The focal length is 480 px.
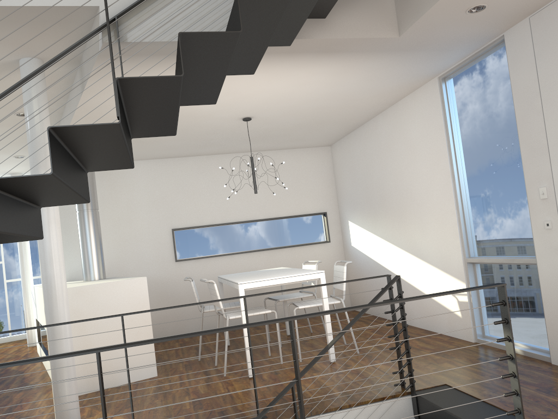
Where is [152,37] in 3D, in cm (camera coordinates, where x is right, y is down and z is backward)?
(-71, -104, -271)

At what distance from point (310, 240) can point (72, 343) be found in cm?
376

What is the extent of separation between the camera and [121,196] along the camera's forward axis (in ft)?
19.1

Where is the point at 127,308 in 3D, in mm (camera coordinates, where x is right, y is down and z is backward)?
(-1260, 718, -4024)

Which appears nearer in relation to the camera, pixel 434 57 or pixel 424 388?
pixel 424 388

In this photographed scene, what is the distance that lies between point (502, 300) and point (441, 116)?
2339 mm

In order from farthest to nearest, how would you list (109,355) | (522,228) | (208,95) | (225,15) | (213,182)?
(213,182)
(109,355)
(522,228)
(225,15)
(208,95)

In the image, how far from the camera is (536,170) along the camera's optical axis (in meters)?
3.08

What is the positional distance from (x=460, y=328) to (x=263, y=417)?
2070mm

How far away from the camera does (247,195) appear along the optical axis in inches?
244

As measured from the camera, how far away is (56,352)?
10.2 feet

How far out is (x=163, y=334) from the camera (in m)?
5.83

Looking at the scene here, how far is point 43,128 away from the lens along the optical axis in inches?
126

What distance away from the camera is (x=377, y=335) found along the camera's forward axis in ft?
15.2

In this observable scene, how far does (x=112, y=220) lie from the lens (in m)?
5.78

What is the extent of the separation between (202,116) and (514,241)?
275 cm

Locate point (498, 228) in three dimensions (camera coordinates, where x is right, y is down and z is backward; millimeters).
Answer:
(1627, 50, -3584)

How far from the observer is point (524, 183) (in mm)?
3280

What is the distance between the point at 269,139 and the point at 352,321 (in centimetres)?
322

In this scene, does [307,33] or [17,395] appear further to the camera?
[17,395]

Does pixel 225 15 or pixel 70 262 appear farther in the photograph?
pixel 70 262

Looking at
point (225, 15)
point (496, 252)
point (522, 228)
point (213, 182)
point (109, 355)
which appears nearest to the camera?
point (225, 15)

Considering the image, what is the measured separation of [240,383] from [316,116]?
2667 millimetres
